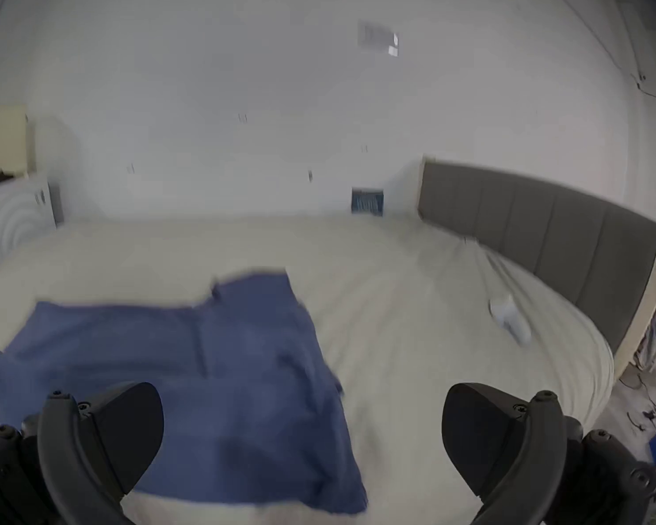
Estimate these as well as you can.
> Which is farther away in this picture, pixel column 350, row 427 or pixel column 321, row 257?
Pixel column 321, row 257
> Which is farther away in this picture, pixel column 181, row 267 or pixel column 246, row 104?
Pixel column 246, row 104
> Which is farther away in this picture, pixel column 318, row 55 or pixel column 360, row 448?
Pixel column 318, row 55
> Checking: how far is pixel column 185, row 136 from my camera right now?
40.0 in
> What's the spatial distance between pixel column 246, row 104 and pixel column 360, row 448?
52.2 in
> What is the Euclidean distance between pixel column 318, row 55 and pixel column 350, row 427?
56.0 in
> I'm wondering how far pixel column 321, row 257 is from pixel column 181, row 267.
14.7 in
